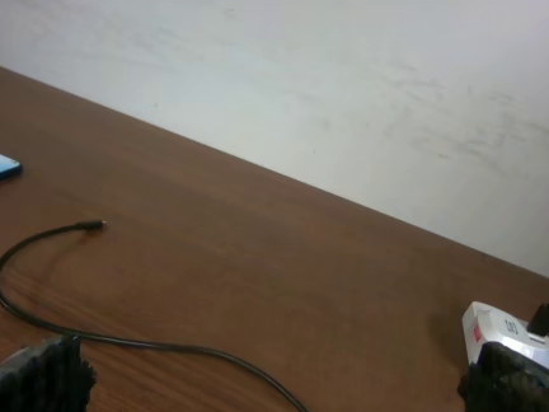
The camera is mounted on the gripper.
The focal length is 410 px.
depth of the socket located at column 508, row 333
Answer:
About 341 millimetres.
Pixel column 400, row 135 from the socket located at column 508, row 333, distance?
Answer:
About 315 millimetres.
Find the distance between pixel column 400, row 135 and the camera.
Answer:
About 577 millimetres.
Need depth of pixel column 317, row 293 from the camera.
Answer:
About 413 millimetres.
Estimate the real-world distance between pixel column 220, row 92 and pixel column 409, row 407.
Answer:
About 487 millimetres.
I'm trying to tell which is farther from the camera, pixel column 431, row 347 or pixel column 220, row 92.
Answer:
Pixel column 220, row 92.
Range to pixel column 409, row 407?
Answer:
About 320 millimetres.
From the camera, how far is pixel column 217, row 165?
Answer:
About 608 millimetres.
